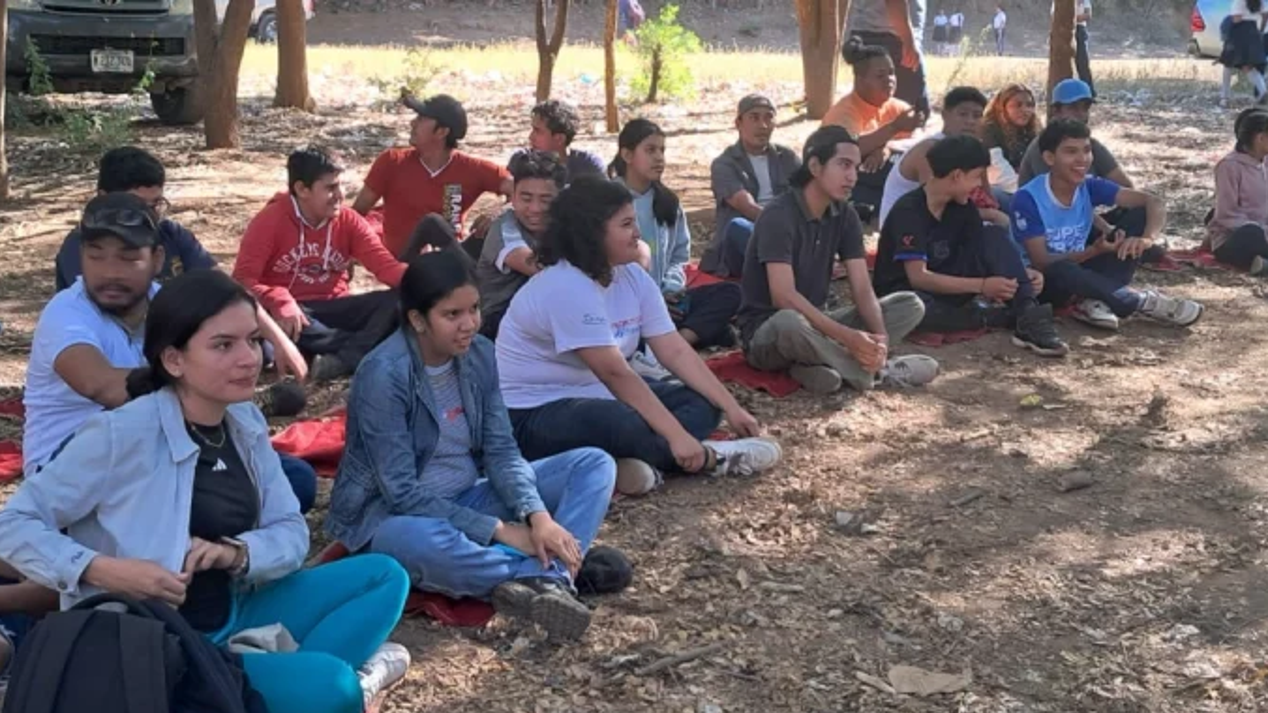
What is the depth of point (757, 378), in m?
5.91
